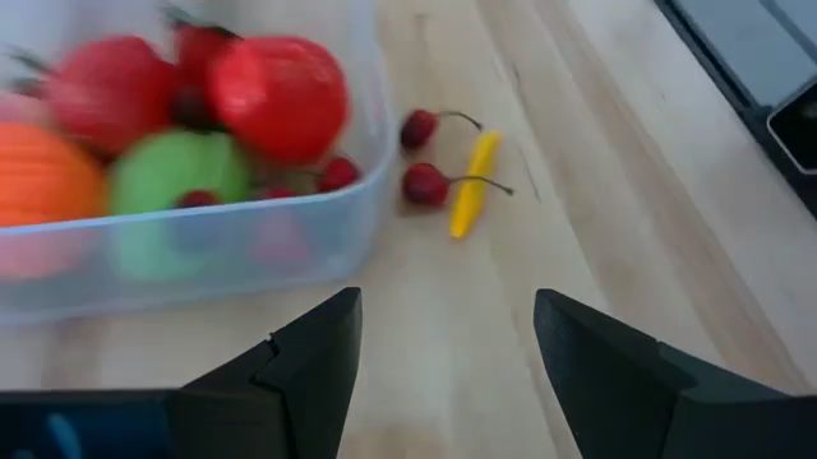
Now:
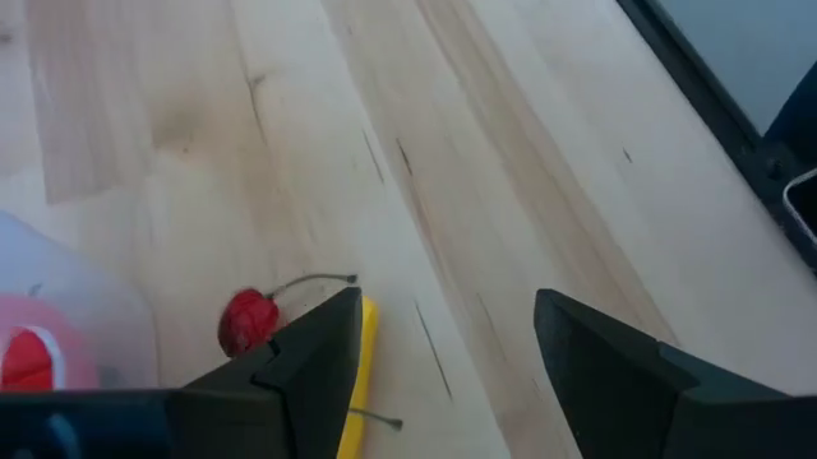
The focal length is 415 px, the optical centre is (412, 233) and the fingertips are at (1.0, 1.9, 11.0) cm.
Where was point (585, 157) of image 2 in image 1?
[635, 93]
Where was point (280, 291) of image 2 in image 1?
[442, 114]
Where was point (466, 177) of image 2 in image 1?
[556, 90]
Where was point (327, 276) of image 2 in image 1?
[466, 117]
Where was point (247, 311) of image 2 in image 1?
[423, 119]
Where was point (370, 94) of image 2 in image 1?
[495, 35]
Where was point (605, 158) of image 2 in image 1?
[649, 95]
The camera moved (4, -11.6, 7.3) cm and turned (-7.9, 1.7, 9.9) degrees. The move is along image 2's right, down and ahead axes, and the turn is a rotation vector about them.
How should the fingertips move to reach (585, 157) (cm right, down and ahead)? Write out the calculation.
Match in image 1: (635, 93)
Lens distortion: small
With the camera's turn undone = (635, 93) rotated by (7.9, -1.7, -9.9) degrees = (600, -9)
Parallax in y = -9 - 157 = -166 px
Pixels from centre = -9 - 233 = -242 px
Depth = (focal length * move down - pixels from centre * move ahead) / parallax = (415 * (-11.6) - (-242) * 7.3) / (-166) = (-4814 - (-1766.6)) / (-166) = -3047.4 / (-166) = 18.4 cm
Right of the camera = (x - centre x) * depth / focal length = (585 - 412) * 18.4 / 415 = 7.7 cm
Down from the camera = (y - centre y) * depth / focal length = (157 - 233) * 18.4 / 415 = -3.4 cm
From the fingertips = (right, down, depth) - fingertips = (7.7, -3.4, 18.4) - (1.0, 1.9, 11.0) = (6.7, -5.3, 7.4) cm
Would closing now pinch that exact spot? no
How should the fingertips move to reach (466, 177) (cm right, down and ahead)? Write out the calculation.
Match in image 1: (556, 90)
Lens distortion: small
With the camera's turn undone = (556, 90) rotated by (7.9, -1.7, -9.9) degrees = (518, 1)
Parallax in y = 1 - 177 = -176 px
Pixels from centre = 1 - 233 = -232 px
Depth = (focal length * move down - pixels from centre * move ahead) / parallax = (415 * (-11.6) - (-232) * 7.3) / (-176) = (-4814 - (-1693.6)) / (-176) = -3120.4 / (-176) = 17.7 cm
Right of the camera = (x - centre x) * depth / focal length = (466 - 412) * 17.7 / 415 = 2.3 cm
Down from the camera = (y - centre y) * depth / focal length = (177 - 233) * 17.7 / 415 = -2.4 cm
From the fingertips = (right, down, depth) - fingertips = (2.3, -2.4, 17.7) - (1.0, 1.9, 11.0) = (1.3, -4.3, 6.7) cm
Would closing now pinch that exact spot? no
